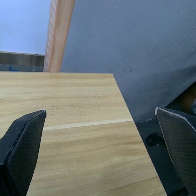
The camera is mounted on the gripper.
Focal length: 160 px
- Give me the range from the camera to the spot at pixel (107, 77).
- roughly 280 mm
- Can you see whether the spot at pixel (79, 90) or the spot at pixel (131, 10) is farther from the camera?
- the spot at pixel (131, 10)
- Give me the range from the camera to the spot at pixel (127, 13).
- roughly 440 mm
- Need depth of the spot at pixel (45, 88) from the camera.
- roughly 224 mm
